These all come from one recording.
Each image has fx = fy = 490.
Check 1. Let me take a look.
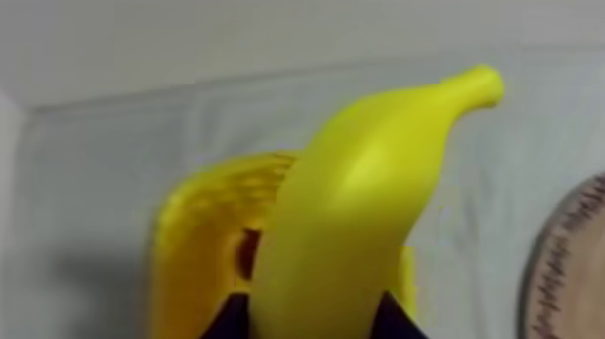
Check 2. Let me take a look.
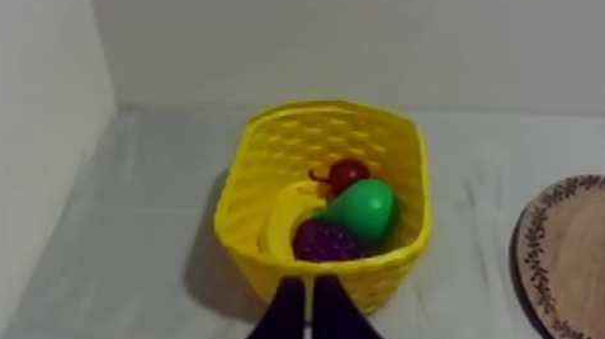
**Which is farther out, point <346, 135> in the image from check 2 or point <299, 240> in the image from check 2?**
Point <346, 135> in the image from check 2.

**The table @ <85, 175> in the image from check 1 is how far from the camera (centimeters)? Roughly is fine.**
Approx. 53 centimetres.

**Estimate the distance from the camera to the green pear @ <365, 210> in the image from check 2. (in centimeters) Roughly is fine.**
Approx. 49 centimetres.

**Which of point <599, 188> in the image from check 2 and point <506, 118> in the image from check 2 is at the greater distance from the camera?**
Point <506, 118> in the image from check 2.

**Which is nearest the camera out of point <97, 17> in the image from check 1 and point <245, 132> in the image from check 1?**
Point <97, 17> in the image from check 1.

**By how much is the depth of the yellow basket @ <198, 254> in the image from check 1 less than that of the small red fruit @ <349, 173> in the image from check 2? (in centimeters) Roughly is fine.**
16 centimetres.

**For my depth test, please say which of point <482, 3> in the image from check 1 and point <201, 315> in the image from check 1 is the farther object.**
Point <482, 3> in the image from check 1.

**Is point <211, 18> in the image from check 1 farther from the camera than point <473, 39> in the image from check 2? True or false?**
False.

